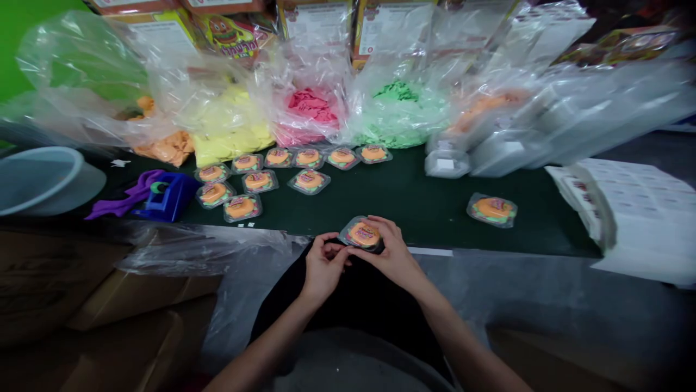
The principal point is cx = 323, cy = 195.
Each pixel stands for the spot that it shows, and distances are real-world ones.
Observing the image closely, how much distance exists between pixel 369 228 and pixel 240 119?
19.16 inches

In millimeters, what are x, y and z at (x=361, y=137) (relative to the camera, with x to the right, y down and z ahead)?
(111, -225, 498)

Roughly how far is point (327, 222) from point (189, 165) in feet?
1.629

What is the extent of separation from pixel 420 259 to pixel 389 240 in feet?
2.982

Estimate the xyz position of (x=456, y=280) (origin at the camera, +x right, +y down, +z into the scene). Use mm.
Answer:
(731, 623, 928)

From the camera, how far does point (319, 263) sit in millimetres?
301

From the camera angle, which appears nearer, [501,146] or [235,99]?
[501,146]

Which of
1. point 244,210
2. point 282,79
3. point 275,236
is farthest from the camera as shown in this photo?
point 275,236

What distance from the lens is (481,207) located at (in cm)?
36.4

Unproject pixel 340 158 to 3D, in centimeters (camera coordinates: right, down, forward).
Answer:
(4.6, -12.6, 44.7)

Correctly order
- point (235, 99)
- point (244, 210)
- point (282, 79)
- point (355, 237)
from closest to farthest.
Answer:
1. point (355, 237)
2. point (244, 210)
3. point (282, 79)
4. point (235, 99)

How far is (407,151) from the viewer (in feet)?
1.683

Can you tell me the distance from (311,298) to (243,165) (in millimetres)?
425

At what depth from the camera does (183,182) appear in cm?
41.8

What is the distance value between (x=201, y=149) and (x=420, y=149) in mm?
644

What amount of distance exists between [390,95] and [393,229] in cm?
56.4

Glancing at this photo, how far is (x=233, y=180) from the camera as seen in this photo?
0.465 metres

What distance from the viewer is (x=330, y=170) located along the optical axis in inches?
18.83

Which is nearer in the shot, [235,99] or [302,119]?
[302,119]

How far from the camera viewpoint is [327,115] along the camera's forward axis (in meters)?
0.511

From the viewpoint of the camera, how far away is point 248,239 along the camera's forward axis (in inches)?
30.73

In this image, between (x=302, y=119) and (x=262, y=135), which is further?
(x=262, y=135)

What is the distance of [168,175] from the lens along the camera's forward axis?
0.421 meters
